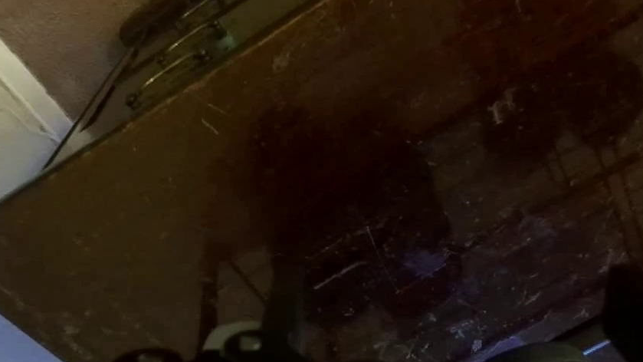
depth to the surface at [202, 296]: 15.8 inches
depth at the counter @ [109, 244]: 14.7 inches
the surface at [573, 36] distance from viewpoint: 13.7 inches
